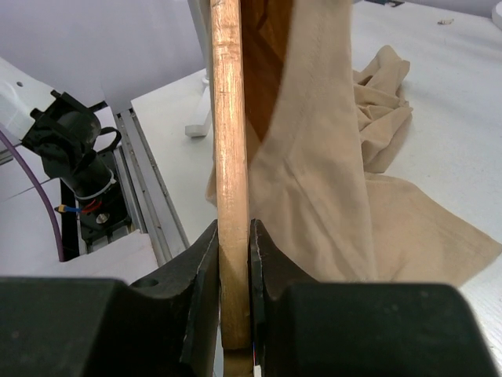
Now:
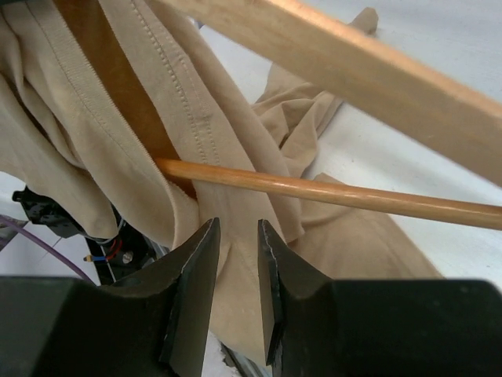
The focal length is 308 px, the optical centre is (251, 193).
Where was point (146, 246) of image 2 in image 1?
[125, 212]
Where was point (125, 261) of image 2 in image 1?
[98, 221]
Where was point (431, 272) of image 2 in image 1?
hidden
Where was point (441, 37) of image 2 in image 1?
[443, 118]
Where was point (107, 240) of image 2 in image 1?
[87, 197]
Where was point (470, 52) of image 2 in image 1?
[463, 135]
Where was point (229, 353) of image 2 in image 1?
hidden
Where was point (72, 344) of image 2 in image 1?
on the gripper
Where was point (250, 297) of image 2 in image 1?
hidden
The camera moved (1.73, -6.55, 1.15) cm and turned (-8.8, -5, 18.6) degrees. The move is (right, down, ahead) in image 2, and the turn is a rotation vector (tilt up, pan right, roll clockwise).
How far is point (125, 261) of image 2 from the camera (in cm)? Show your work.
Same point in image 1: (98, 221)
Lens distortion: small
With the camera's turn undone = (98, 221) rotated by (8.8, 5, -18.6) degrees = (140, 215)
Shift in y = 215 − 261 = -46 px
Pixels from centre = 215 − 193 = 22 px
Depth = (focal length × move down − pixels from centre × move ahead) ÷ shift = (308 × (-6.55) − 22 × 1.15) ÷ (-46) = (-2017.4 − 25.3) ÷ (-46) = -2042.7 ÷ (-46) = 44.4 cm
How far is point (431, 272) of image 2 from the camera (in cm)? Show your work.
Same point in image 1: hidden, so can't triangulate
Estimated depth ≈ 26.3 cm
